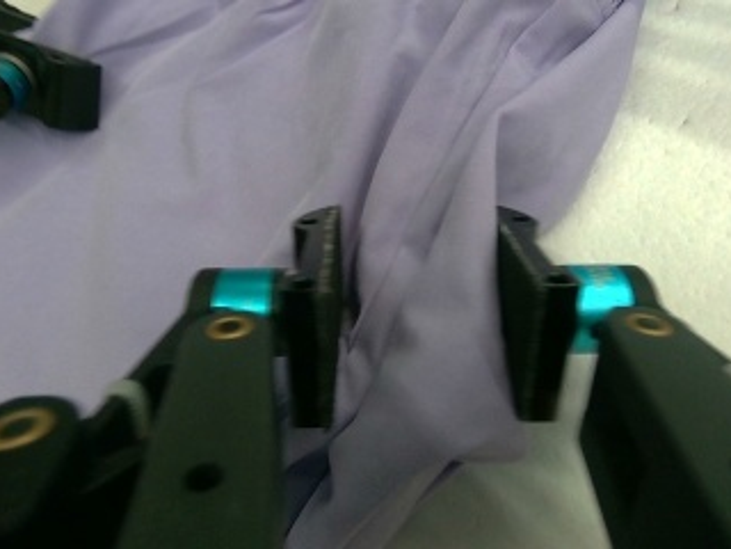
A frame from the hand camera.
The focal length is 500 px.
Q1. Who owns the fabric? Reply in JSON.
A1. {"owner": null, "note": "can't tell from the photo"}

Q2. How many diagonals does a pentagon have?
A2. A pentagon has five diagonals.

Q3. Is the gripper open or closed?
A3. The gripper is open, with a gap between its jaws.

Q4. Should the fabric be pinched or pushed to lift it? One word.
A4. Pinched

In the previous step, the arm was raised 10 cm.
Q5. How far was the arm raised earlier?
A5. 10 cm

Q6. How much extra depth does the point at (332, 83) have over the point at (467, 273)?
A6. Around 3.8 cm.

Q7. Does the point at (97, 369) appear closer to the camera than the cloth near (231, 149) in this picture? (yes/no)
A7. Yes.

